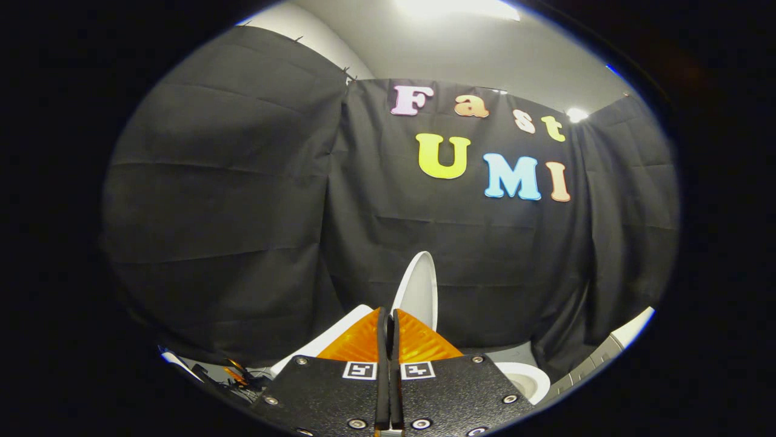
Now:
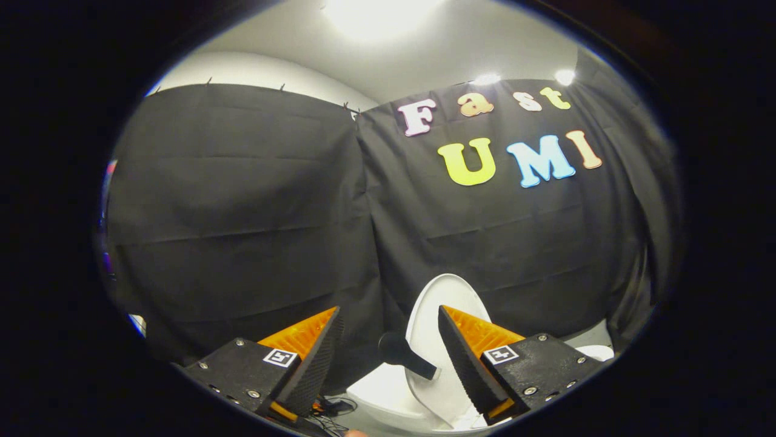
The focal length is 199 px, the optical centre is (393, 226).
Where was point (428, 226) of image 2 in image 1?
[379, 205]
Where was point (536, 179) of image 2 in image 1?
[500, 192]
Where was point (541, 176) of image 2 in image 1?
[506, 191]
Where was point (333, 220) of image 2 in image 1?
[287, 175]
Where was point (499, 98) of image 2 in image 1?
[498, 109]
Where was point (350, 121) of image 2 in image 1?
[343, 84]
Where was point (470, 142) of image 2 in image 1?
[451, 138]
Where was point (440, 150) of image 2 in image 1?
[418, 136]
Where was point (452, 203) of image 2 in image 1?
[412, 189]
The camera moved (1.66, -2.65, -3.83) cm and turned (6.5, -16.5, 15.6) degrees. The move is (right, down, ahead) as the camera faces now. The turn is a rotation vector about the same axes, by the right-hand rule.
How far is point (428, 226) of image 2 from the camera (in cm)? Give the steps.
Same point in image 1: (379, 205)
Lens distortion: small
Corrected for the turn = (379, 205) rotated by (-6.5, 16.5, -15.6) degrees = (434, 224)
Shift in x = 434 − 428 = 6 px, too small to triangulate
Depth ≈ 111.0 cm
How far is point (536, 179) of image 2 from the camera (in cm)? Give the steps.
Same point in image 1: (500, 192)
Lens distortion: too large to triangulate
Depth ≈ 86.8 cm
